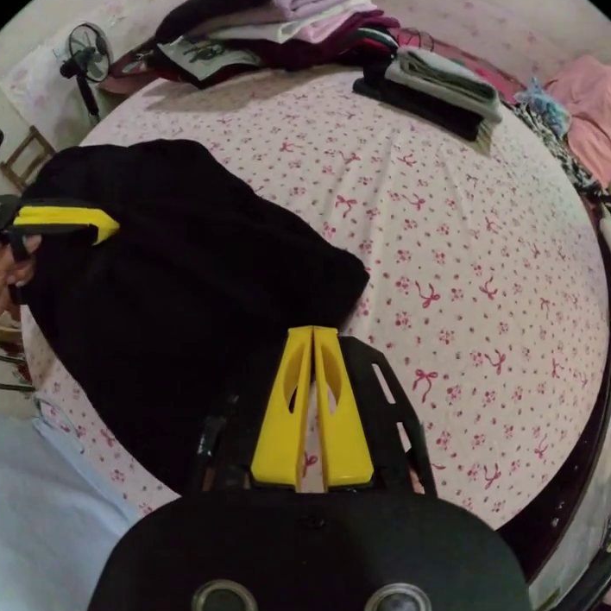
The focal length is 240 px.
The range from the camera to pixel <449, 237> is 11.2 inches.
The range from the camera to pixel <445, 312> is 9.9 inches.
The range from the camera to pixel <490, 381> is 8.9 inches.
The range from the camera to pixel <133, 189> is 10.8 inches.
